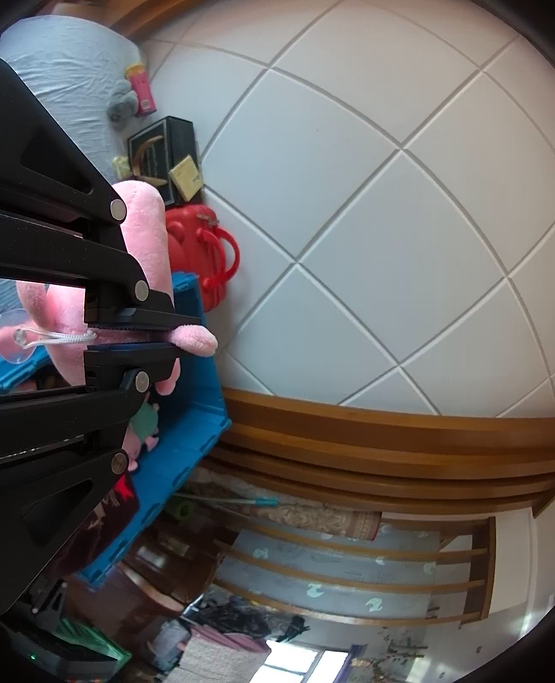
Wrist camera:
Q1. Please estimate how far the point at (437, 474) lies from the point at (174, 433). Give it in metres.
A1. Around 0.837 m

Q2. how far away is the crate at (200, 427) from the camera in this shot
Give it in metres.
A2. Around 0.671 m

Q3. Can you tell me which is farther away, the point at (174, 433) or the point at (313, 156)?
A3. The point at (174, 433)

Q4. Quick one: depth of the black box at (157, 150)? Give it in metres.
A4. Around 0.554 m

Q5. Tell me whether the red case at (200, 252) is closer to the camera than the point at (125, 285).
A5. Nope

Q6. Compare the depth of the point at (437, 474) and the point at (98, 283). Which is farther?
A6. The point at (437, 474)

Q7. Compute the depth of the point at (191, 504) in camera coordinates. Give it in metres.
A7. Around 1.294 m

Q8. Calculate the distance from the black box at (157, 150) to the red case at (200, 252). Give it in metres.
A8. Around 0.340 m

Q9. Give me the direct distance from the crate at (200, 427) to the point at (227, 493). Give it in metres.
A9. Around 0.771 m

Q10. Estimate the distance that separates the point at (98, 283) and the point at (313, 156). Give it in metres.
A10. Around 0.678 m

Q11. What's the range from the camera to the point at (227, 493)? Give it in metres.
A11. Around 1.192 m

